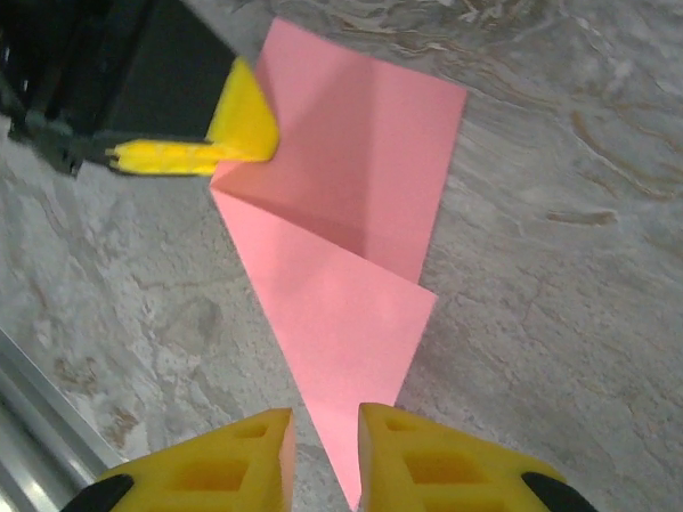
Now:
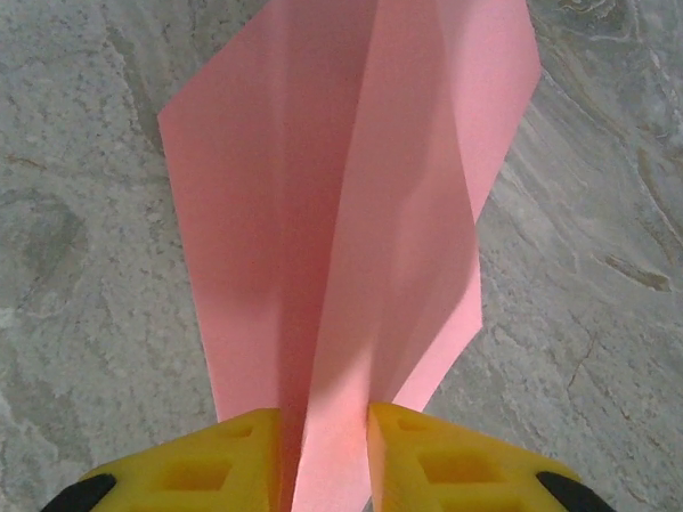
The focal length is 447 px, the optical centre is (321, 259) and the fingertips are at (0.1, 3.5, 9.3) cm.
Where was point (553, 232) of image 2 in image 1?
[496, 211]
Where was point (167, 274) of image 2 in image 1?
[259, 320]
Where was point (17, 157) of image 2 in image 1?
[186, 283]
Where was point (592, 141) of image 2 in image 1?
[525, 126]
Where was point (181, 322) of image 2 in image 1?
[270, 342]
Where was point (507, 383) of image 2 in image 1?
[472, 331]
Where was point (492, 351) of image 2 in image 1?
[457, 312]
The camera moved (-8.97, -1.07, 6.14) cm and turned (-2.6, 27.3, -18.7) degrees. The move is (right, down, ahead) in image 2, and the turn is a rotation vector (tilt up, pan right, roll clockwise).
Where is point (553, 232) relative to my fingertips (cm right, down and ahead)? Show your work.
Same point in image 1: (496, 211)
Lens distortion: small
With the camera's turn undone = (496, 211) rotated by (2.6, -27.3, 18.7) degrees = (287, 216)
Disparity in x = 287 - 553 = -266 px
Pixels from centre = 287 - 321 = -34 px
Depth = (focal length * move right - pixels from centre * move ahead) / disparity = (447 * (-8.97) - (-34) * 6.14) / (-266) = (-4009.59 - (-208.76)) / (-266) = -3800.83 / (-266) = 14.3 cm
Right of the camera = (x - centre x) * depth / focal length = (553 - 321) * 14.3 / 447 = 7.4 cm
Down from the camera = (y - centre y) * depth / focal length = (232 - 259) * 14.3 / 447 = -0.9 cm
Offset = (right, down, depth) - fingertips = (7.4, -0.9, 14.3) - (0.1, 3.5, 9.3) = (7.3, -4.4, 5.0) cm
Would closing now pinch that exact spot? no
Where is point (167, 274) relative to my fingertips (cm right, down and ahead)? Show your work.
Same point in image 1: (259, 320)
Lens distortion: small
With the camera's turn undone = (259, 320) rotated by (2.6, -27.3, 18.7) degrees = (-7, 242)
Disparity in x = -7 - 167 = -174 px
Pixels from centre = -7 - 321 = -328 px
Depth = (focal length * move right - pixels from centre * move ahead) / disparity = (447 * (-8.97) - (-328) * 6.14) / (-174) = (-4009.59 - (-2013.92)) / (-174) = -1995.67 / (-174) = 11.5 cm
Right of the camera = (x - centre x) * depth / focal length = (167 - 321) * 11.5 / 447 = -4.0 cm
Down from the camera = (y - centre y) * depth / focal length = (274 - 259) * 11.5 / 447 = 0.4 cm
Offset = (right, down, depth) - fingertips = (-4.0, 0.4, 11.5) - (0.1, 3.5, 9.3) = (-4.1, -3.1, 2.2) cm
Would closing now pinch that exact spot? no
